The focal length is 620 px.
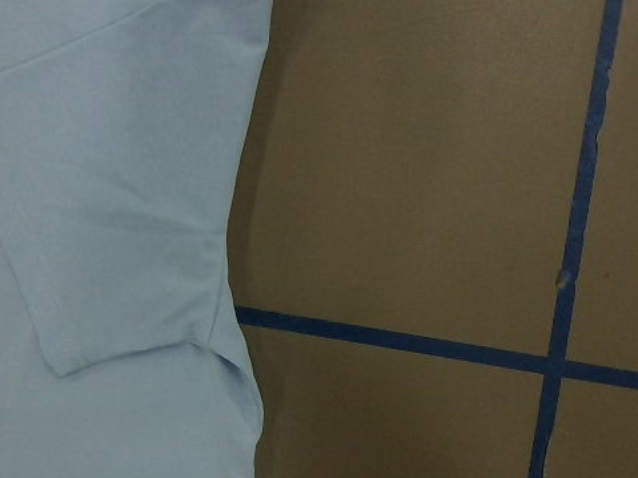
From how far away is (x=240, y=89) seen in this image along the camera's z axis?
0.363 m

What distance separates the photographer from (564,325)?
35.0 cm

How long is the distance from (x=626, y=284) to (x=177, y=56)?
0.962 ft

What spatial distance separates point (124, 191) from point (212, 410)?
0.451 ft

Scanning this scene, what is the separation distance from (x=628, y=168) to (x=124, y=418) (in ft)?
1.066

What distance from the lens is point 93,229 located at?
364 millimetres

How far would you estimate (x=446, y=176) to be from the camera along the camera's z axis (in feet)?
1.166

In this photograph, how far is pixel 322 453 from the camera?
35.9 centimetres

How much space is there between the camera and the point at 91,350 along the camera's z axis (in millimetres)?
364

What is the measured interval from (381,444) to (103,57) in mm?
279

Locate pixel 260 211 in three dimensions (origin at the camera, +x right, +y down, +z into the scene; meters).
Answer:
(-0.034, -0.016, 0.362)

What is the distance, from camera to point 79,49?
369mm

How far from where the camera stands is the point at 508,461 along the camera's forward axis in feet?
1.154

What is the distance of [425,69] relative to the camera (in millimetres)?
357

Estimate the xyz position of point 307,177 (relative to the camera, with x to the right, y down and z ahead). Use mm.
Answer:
(-7, -36, 361)

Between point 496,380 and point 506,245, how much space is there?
7.8 centimetres

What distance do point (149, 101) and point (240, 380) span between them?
0.561 ft

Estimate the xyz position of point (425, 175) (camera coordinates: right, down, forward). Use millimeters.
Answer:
(62, -37, 356)
